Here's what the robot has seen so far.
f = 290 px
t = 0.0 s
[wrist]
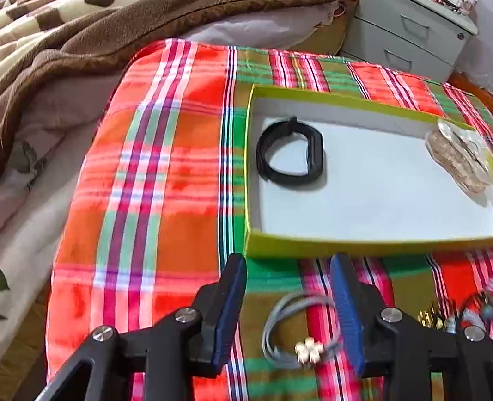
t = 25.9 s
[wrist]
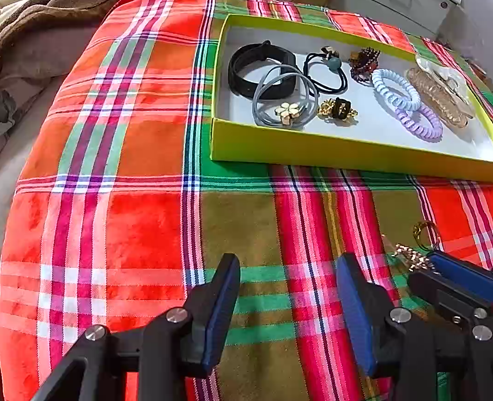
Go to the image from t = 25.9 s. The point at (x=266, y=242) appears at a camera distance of 0.151m.
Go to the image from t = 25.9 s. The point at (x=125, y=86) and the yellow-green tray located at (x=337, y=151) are 0.165m apart.
